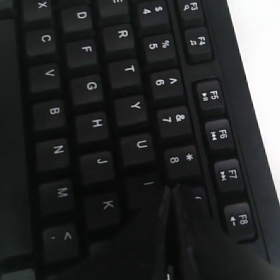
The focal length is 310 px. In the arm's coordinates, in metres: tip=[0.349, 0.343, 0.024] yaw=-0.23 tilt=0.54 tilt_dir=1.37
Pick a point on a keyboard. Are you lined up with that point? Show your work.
Keyboard: pixel (92, 93)
Going straight down, the gripper lands at: (170, 221)
Gap right in the picture ≈ -0.038 m
Gap up in the picture ≈ 0.058 m
Picture right, in the arm's axes = (cos(yaw), sin(yaw)) = (cos(-0.23), sin(-0.23)) = (0.974, -0.228)
Picture up, in the arm's axes = (-sin(yaw), cos(yaw)) = (0.228, 0.974)
Move = gap right · picture right + gap up · picture up = -0.038 · (0.974, -0.228) + 0.058 · (0.228, 0.974) = (-0.024, 0.065) m
New position = tip + move = (0.349, 0.343) + (-0.024, 0.065) = (0.325, 0.408) m
Distance to move = √((-0.024)² + 0.065²) = 0.069 m
Lined up (within 0.02 m)? 0.069 ≥ 0.02, so no
